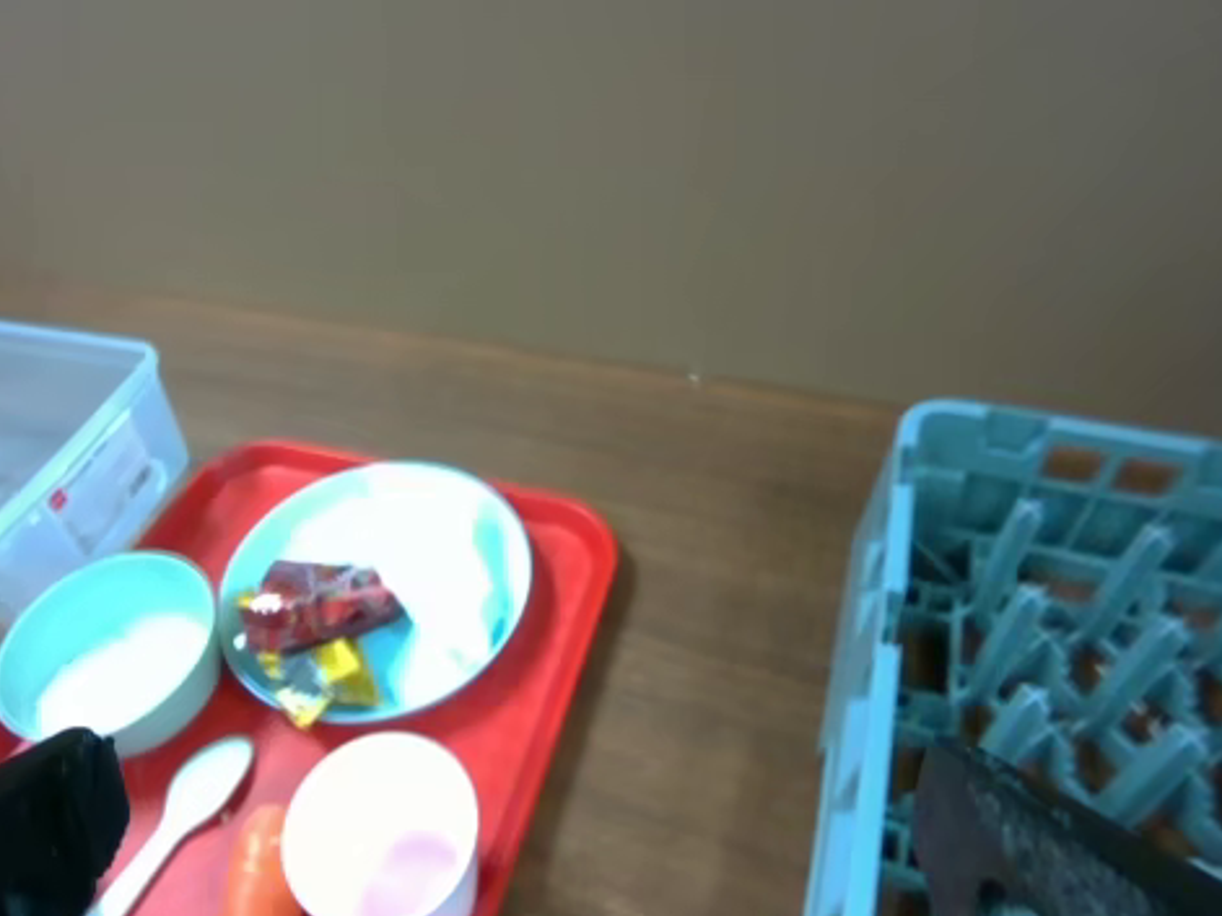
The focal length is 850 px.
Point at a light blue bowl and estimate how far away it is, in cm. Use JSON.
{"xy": [141, 585], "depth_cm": 49.3}
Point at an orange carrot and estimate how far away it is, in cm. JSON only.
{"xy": [263, 880], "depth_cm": 36.4}
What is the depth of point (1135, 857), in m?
0.065
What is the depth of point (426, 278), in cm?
65.7
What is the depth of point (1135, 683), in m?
0.366
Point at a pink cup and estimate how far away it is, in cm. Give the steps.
Pixel: (382, 808)
Endpoints: (284, 832), (476, 832)
Size in pixels = 476 − 284 = 192 px
Physical size ≈ 7.7 cm
Distance from the camera = focal length × physical size / size in pixels = 850 × 7.7 / 192 = 34.1 cm
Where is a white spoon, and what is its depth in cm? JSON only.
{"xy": [211, 774], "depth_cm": 43.1}
